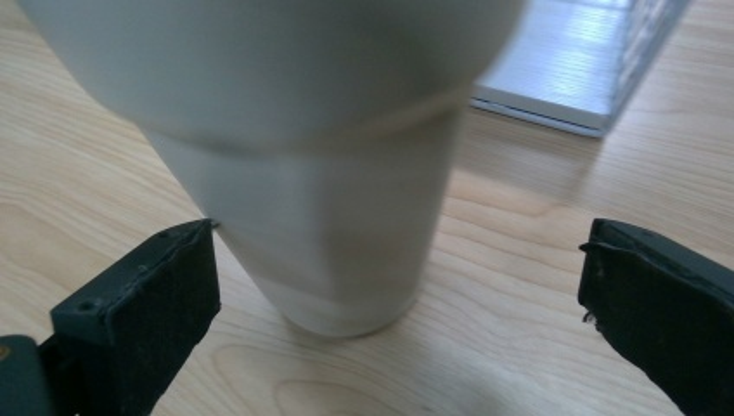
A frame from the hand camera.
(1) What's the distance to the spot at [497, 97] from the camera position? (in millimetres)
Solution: 214 millimetres
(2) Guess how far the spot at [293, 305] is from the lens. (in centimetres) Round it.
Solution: 14 centimetres
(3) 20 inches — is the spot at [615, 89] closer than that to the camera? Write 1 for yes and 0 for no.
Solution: 1
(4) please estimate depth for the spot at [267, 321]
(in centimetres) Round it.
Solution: 16 centimetres
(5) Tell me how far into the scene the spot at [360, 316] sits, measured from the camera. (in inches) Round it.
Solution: 5 inches
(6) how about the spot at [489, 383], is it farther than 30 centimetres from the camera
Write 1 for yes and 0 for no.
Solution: 0
